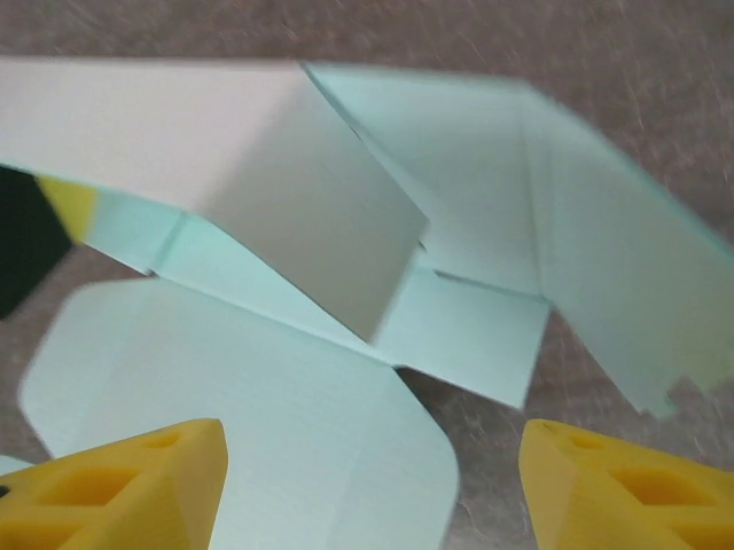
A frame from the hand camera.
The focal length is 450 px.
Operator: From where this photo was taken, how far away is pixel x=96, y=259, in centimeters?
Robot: It's roughly 32.0 cm from the lens.
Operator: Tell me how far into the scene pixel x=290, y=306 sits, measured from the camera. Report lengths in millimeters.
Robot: Somewhere near 198 mm.
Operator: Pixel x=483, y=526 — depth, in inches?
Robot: 8.1 in or so.
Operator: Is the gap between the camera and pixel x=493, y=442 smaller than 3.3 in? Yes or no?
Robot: no
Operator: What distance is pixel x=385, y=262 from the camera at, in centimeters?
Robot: Approximately 10.3 cm.
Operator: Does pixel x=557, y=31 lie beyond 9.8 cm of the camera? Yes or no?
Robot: yes
